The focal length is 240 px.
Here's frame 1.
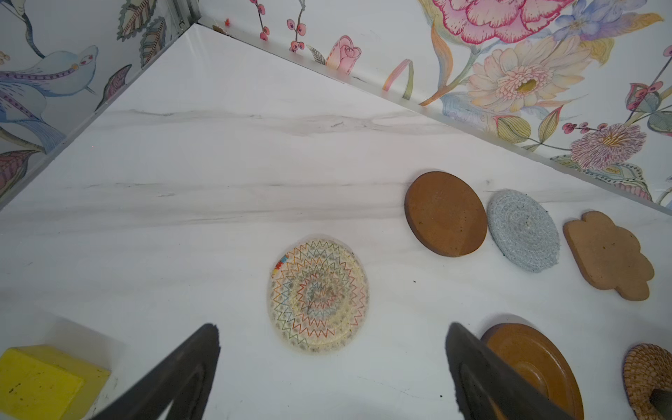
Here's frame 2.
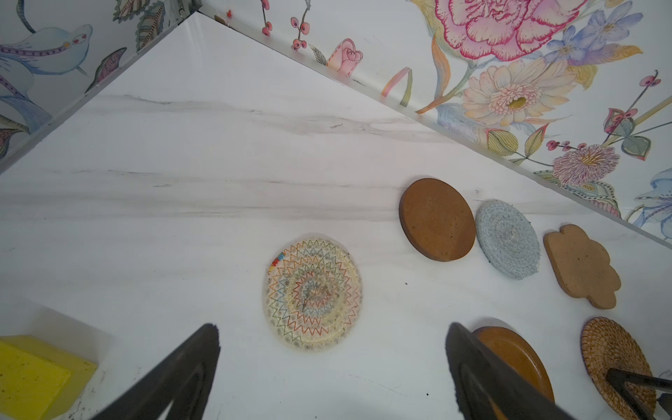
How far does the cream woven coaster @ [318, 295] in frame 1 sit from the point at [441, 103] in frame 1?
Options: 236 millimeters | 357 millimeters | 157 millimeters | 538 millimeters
357 millimeters
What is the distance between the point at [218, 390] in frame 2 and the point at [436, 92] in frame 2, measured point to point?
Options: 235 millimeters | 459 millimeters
459 millimeters
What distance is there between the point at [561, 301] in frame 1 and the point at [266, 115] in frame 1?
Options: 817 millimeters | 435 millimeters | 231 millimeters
435 millimeters
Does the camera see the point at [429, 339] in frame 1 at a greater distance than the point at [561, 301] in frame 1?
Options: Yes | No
No
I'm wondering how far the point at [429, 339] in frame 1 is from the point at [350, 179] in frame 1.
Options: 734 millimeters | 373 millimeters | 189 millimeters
189 millimeters
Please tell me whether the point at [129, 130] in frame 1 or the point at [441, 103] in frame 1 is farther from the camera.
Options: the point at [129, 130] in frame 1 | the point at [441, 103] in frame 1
the point at [441, 103] in frame 1
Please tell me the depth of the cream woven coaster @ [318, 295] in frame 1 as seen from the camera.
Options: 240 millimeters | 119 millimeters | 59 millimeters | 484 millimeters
240 millimeters
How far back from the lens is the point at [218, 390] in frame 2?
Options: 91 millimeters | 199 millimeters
199 millimeters
